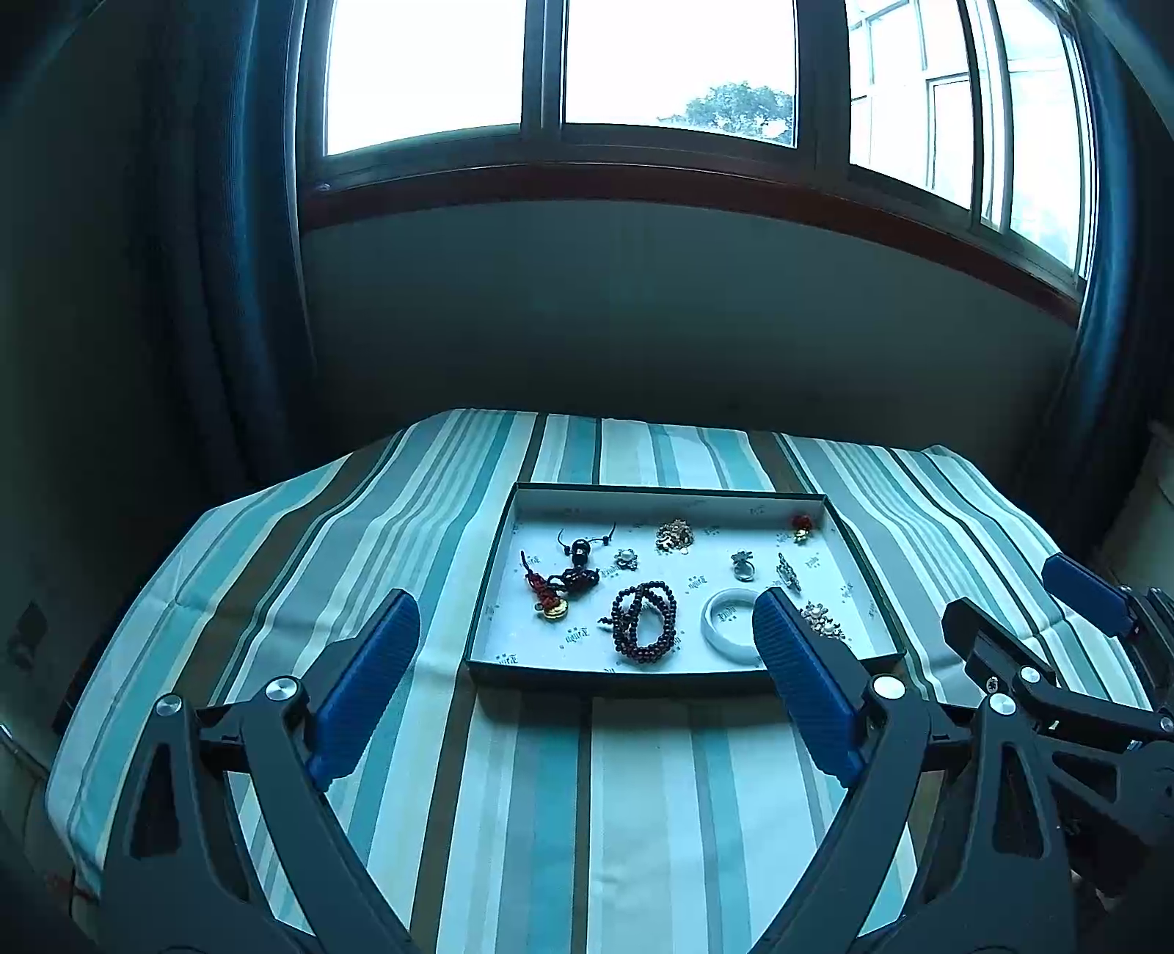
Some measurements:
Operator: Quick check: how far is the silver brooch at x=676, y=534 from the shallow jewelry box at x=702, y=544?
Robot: Somewhere around 0.028 m.
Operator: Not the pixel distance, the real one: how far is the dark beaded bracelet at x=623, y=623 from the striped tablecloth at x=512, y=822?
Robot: Estimated: 0.170 m.
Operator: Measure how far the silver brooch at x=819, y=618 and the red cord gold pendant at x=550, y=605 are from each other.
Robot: I'd say 0.221 m.
